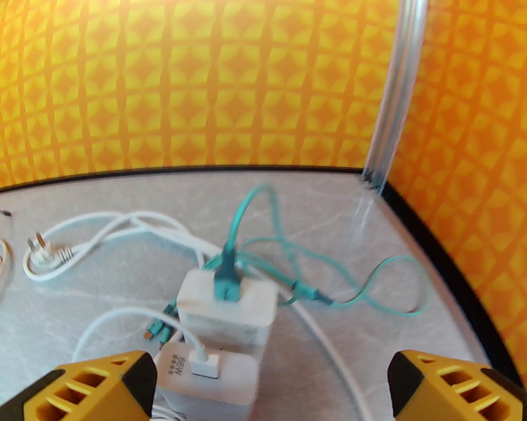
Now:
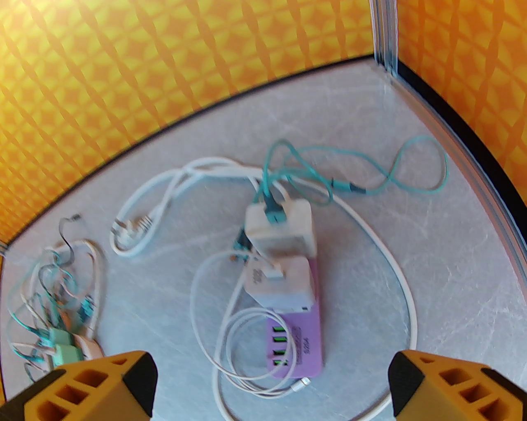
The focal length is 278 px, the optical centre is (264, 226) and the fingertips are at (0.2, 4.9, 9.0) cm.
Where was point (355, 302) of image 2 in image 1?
out of view
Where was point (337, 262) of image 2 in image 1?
[282, 379]
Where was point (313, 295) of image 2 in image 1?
[252, 413]
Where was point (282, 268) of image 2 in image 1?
[218, 364]
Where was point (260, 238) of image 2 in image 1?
[196, 314]
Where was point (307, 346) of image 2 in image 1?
out of view
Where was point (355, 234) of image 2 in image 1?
[311, 350]
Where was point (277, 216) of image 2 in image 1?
[230, 289]
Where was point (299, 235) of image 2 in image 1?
[252, 325]
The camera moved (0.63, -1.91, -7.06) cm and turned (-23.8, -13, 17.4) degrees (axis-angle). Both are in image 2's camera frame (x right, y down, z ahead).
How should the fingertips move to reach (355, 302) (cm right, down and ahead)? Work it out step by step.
Same point in image 1: out of view, so can't triangulate
Depth by eye: about 25.8 cm
Right of the camera: about 9.0 cm
Down from the camera: about 7.6 cm
Offset = (right, down, depth) - fingertips = (9.0, 7.6, 25.8) - (0.2, 4.9, 9.0) = (8.8, 2.7, 16.8) cm
Is that point where the fingertips would close? no
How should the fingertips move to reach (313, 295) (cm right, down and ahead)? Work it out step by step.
Same point in image 1: (252, 413)
Lens distortion: too large to triangulate
Depth by eye: about 22.4 cm
Right of the camera: about 4.0 cm
Down from the camera: about 5.8 cm
Offset = (right, down, depth) - fingertips = (4.0, 5.8, 22.4) - (0.2, 4.9, 9.0) = (3.8, 0.9, 13.4) cm
Is that point where the fingertips would close? no
